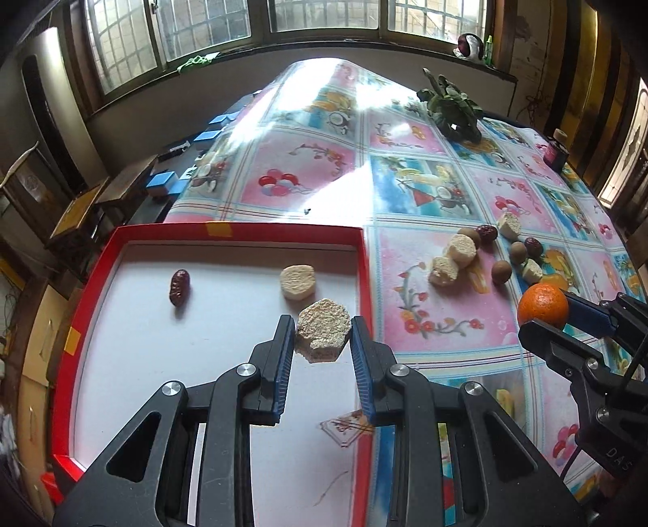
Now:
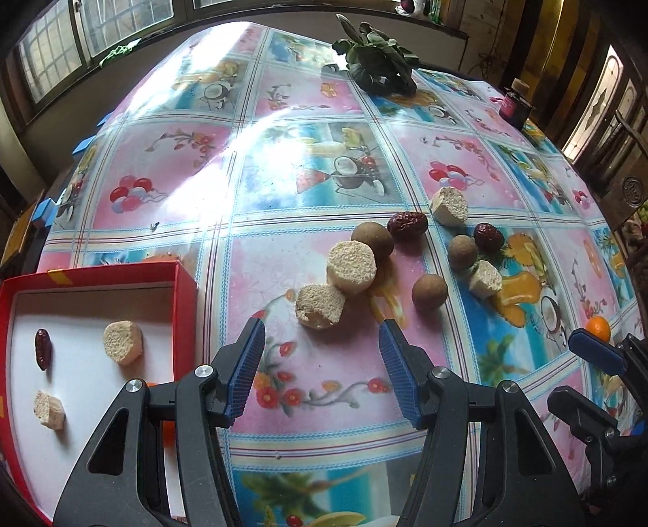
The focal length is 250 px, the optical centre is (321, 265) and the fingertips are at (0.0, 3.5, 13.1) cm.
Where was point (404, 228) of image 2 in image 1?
[485, 233]
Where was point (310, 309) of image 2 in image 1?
[440, 270]
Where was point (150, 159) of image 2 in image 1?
[293, 161]
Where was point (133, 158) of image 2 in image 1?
[277, 157]
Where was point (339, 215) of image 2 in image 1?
[445, 223]
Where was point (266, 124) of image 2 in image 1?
[381, 154]
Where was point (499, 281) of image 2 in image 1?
[540, 272]
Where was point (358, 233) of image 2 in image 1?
[462, 232]
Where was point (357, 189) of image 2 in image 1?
[453, 209]
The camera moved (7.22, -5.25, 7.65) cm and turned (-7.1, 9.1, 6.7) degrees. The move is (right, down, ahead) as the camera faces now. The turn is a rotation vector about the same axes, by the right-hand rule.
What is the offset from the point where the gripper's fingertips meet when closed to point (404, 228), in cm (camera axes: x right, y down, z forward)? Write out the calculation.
Same point in image 1: (485, 233)
Lens distortion: too large to triangulate
Estimated depth ≈ 15.4 cm
Right of the camera ≈ 5.4 cm
Down from the camera ≈ -2.4 cm
From the fingertips = (right, down, depth) - fingertips = (5.4, -2.4, 15.4) - (0.0, 3.5, 13.1) = (5.4, -5.9, 2.3) cm
Between the fingers? no
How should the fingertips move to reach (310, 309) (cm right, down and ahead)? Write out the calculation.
Same point in image 1: (440, 270)
Lens distortion: too large to triangulate
Estimated depth ≈ 12.7 cm
Right of the camera = (x - centre x) × depth / focal length = (310 - 321) × 12.7 / 250 = -0.6 cm
Down from the camera = (y - centre y) × depth / focal length = (309 - 265) × 12.7 / 250 = 2.2 cm
From the fingertips = (right, down, depth) - fingertips = (-0.6, 2.2, 12.7) - (0.0, 3.5, 13.1) = (-0.6, -1.3, -0.4) cm
Between the fingers? maybe
